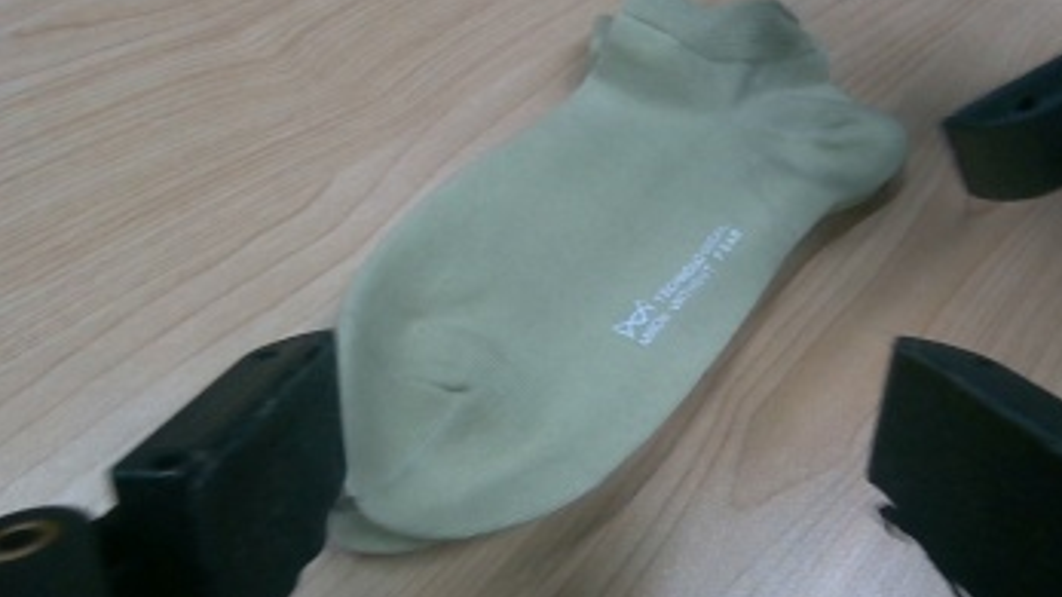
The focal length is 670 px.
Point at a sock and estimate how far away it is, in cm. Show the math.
Pixel: (589, 274)
Opposite edges: (457, 171), (684, 395)
Apparent size = sqrt((684 - 457)^2 + (395 - 171)^2) = 319 px
Actual size: about 8.3 cm
Depth = focal length * actual size / apparent size = 670 * 8.3 / 319 = 17.4 cm
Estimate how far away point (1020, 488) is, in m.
0.07
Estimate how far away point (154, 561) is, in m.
0.07
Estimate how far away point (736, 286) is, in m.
0.17
